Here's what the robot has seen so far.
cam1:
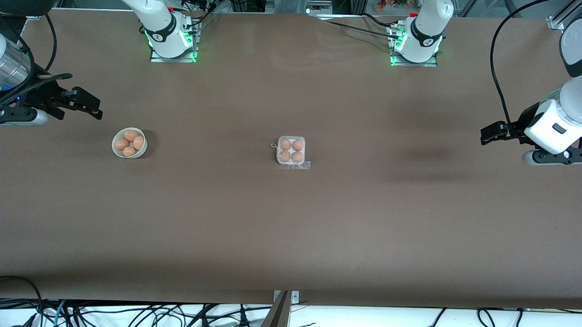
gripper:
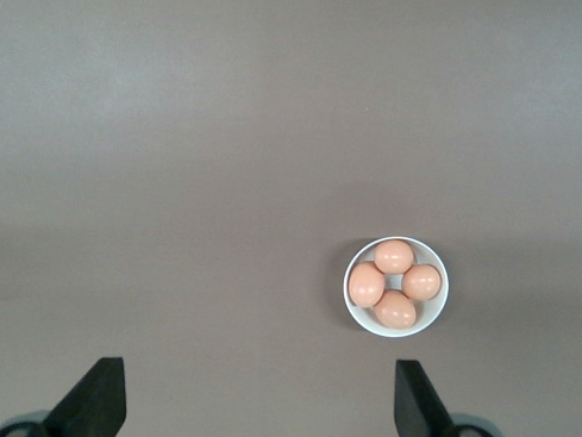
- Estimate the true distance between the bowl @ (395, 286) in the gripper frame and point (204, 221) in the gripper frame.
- 0.244 m
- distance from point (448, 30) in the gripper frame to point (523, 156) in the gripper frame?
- 0.173 m
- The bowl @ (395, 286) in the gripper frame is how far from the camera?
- 0.549 m
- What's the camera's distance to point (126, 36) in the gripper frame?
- 0.537 m
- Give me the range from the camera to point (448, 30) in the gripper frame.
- 0.519 m
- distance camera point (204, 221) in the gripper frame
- 0.570 m
